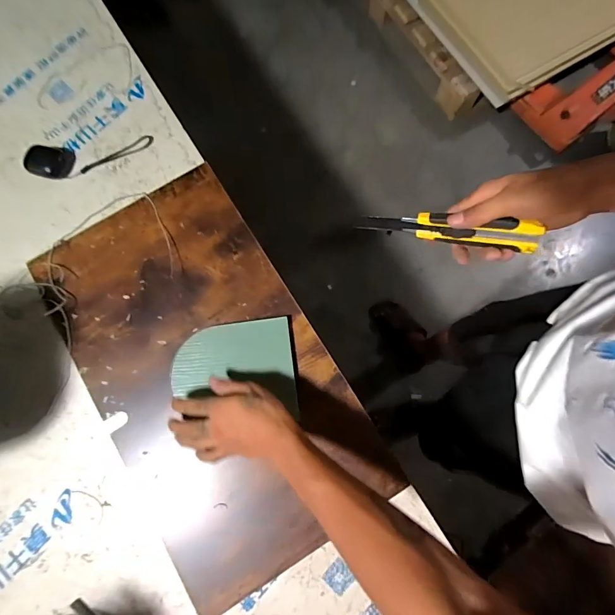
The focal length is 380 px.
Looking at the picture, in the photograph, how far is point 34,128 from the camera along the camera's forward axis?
0.631m

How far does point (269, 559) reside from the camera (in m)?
0.498

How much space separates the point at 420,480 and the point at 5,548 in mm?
1115

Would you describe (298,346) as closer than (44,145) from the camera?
Yes

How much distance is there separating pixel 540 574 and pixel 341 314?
0.912 m

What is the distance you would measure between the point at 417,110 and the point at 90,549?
6.036ft

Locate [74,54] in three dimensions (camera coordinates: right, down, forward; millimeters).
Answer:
(-406, -441, 665)

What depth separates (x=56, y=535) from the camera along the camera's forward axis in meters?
0.510

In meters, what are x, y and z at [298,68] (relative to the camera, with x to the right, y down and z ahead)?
(-0.041, -1.060, 1.693)

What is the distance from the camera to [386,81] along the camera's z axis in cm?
167.8

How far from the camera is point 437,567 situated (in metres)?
0.304

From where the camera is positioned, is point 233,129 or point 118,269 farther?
point 233,129

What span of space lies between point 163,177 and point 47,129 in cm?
21.5

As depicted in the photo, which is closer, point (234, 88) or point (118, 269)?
point (118, 269)

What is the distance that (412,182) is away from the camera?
5.617 feet

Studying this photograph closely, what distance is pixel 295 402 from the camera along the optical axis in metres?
0.526

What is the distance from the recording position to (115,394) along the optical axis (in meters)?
0.545

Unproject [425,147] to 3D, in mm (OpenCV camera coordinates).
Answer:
(528, -714, 1702)

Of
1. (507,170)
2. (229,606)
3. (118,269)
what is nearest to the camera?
(229,606)

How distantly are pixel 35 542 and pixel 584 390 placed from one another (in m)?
0.670

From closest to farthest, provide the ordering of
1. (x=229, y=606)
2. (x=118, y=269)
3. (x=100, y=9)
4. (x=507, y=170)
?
(x=229, y=606), (x=118, y=269), (x=100, y=9), (x=507, y=170)

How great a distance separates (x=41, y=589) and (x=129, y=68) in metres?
0.789

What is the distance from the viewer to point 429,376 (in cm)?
134.3
